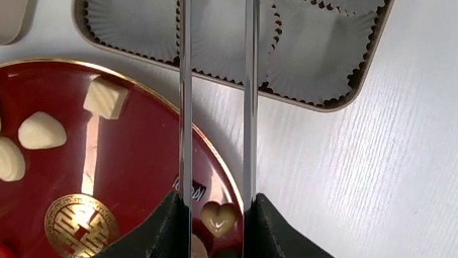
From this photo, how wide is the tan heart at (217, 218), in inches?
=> 1.1 inches
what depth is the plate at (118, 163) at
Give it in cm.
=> 32.4 centimetres
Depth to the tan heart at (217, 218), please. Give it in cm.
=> 31.6 centimetres
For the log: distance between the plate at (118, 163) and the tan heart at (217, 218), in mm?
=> 92 millimetres
